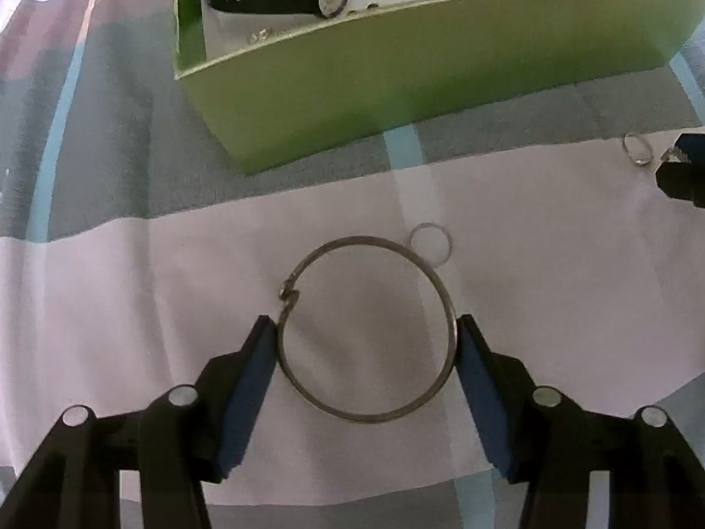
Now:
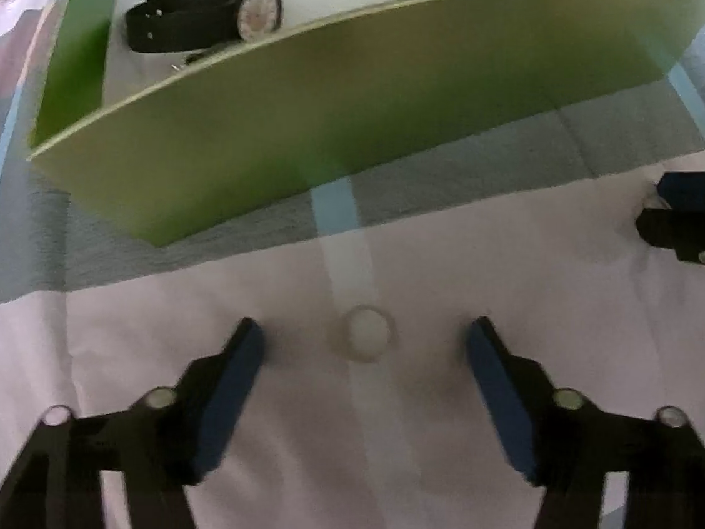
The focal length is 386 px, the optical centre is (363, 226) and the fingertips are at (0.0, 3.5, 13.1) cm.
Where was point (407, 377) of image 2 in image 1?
[464, 281]
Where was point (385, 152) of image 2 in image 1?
[442, 107]
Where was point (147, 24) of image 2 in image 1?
out of view
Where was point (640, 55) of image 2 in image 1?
[646, 45]
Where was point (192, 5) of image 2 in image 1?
out of view
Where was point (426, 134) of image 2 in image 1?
[475, 95]
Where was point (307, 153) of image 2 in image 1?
[378, 106]
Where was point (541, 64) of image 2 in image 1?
[561, 47]
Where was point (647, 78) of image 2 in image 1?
[652, 64]
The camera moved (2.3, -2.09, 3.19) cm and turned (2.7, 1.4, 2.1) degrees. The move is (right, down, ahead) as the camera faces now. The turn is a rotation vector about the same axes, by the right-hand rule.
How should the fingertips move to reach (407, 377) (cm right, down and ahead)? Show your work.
Match in image 1: (464, 281)
Lens distortion: too large to triangulate
Depth: about 11.7 cm
Right of the camera: about 1.4 cm
Down from the camera: about 4.9 cm
From the fingertips = (right, down, depth) - fingertips = (1.4, 4.9, 11.7) - (0.0, 3.5, 13.1) = (1.4, 1.4, -1.4) cm
If I closed now, would that point be between the fingertips? yes
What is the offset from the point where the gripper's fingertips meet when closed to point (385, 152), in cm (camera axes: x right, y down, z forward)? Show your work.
Match in image 1: (442, 107)
Lens distortion: too large to triangulate
Depth: about 13.7 cm
Right of the camera = (x - centre x) * depth / focal length = (385 - 363) * 13.7 / 386 = 0.8 cm
Down from the camera = (y - centre y) * depth / focal length = (152 - 226) * 13.7 / 386 = -2.6 cm
From the fingertips = (right, down, depth) - fingertips = (0.8, -2.6, 13.7) - (0.0, 3.5, 13.1) = (0.8, -6.1, 0.6) cm
If I closed now, would that point be between the fingertips? no
